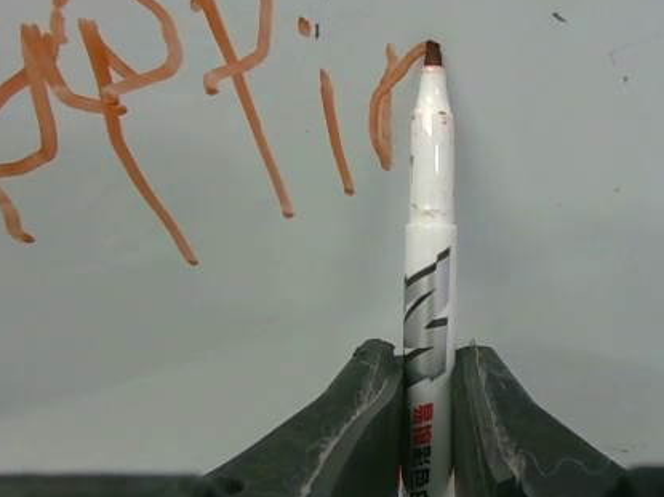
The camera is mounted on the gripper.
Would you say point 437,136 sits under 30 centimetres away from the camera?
yes
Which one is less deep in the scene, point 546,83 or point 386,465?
point 386,465
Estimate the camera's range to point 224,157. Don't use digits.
fourteen centimetres
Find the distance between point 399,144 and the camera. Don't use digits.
fourteen centimetres
